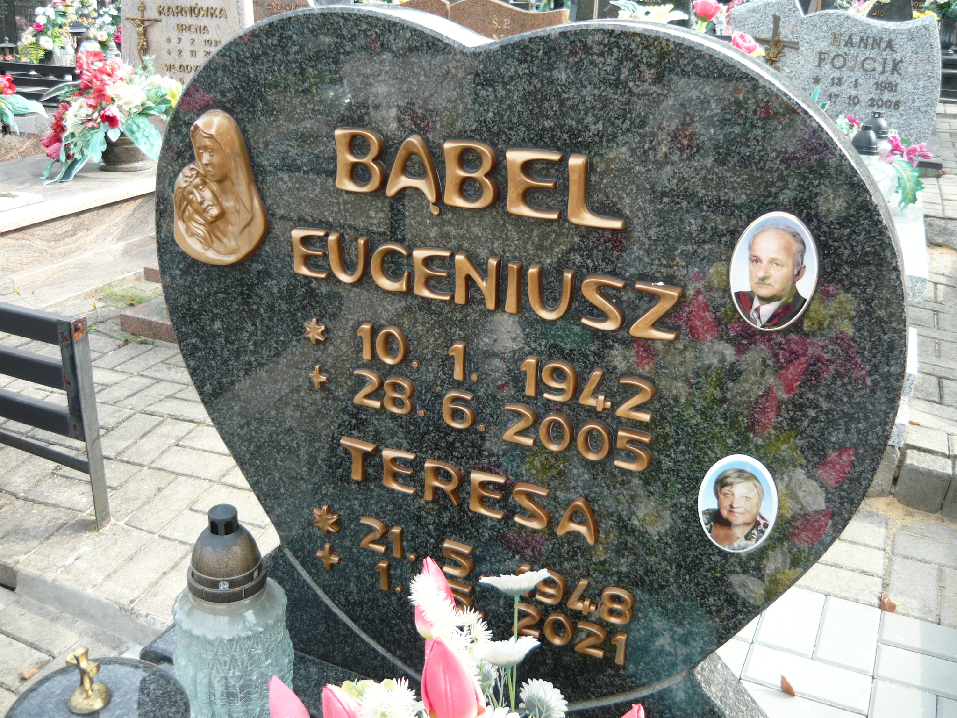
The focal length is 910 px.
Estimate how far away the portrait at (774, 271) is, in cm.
79.8
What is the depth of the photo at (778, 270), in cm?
79.8
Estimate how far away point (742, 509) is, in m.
0.886
